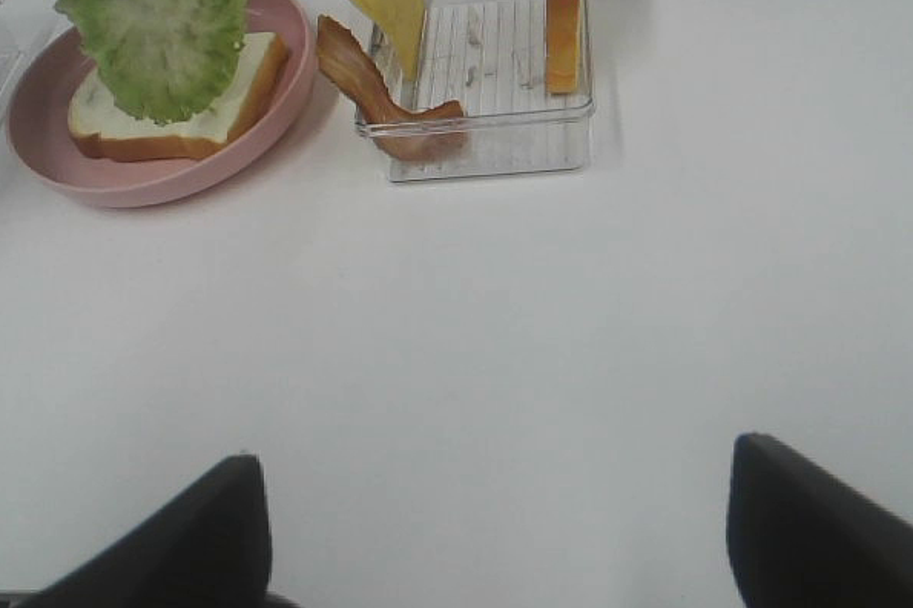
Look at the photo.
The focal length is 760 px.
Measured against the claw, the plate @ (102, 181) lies left.
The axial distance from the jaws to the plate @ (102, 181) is 15 inches.
